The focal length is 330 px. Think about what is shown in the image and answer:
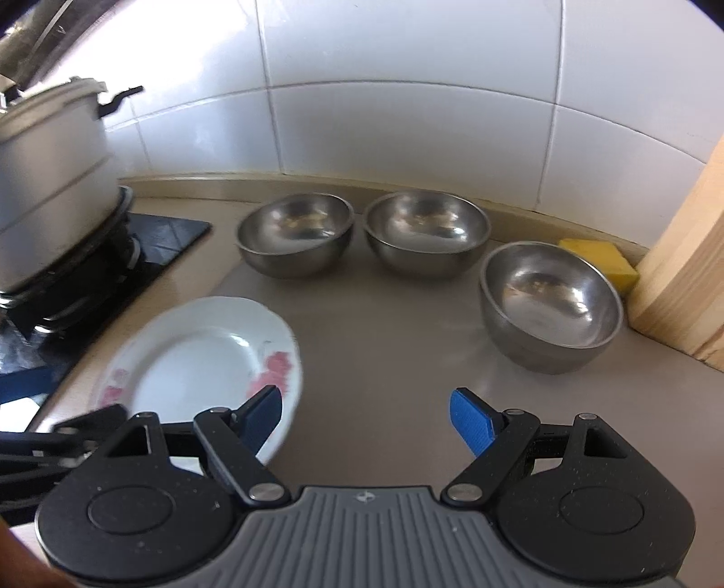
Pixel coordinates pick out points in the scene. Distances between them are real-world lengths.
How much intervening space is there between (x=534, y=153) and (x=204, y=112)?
0.43 metres

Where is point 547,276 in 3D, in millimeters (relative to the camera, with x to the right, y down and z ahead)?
(145, -30, 233)

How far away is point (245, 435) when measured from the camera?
9.3cm

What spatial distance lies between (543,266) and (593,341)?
2.85 inches

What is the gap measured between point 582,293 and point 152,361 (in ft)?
1.14

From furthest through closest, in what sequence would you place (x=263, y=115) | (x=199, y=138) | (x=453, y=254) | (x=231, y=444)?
(x=199, y=138) → (x=263, y=115) → (x=453, y=254) → (x=231, y=444)

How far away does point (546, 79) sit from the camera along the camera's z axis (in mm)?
216

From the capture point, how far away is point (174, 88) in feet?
1.19

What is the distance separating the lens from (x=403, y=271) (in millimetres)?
280

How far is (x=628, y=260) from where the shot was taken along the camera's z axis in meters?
0.28

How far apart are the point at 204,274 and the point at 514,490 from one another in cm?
35.6

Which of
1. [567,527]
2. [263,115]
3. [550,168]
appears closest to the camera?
[567,527]

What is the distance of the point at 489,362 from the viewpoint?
23.7cm

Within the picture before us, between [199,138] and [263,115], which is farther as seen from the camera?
[199,138]

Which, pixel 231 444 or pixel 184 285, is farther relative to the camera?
pixel 184 285

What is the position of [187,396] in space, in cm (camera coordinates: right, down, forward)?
(-13.0, 6.1, 22.2)

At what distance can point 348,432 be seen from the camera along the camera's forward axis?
0.21 metres

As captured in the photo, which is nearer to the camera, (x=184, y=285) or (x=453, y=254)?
(x=453, y=254)

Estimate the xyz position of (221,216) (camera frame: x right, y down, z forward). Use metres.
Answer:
(-0.198, -0.136, 0.430)

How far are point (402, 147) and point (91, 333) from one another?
1.300ft

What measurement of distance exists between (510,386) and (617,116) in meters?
0.27

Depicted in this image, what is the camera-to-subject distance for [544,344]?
175 millimetres

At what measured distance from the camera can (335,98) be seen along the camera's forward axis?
0.32 m
